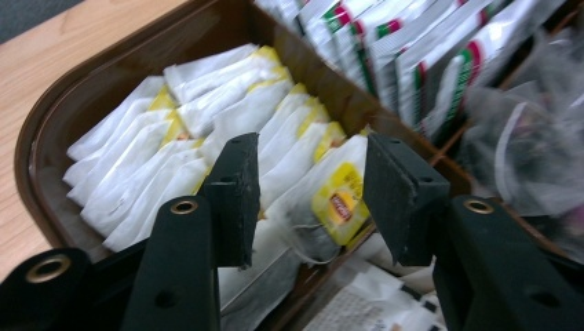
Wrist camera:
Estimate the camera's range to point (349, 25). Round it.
14cm
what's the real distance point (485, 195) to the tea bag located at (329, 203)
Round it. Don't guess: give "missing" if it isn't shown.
6cm
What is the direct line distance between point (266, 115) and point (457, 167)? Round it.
9cm
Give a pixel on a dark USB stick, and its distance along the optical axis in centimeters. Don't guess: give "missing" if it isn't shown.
missing
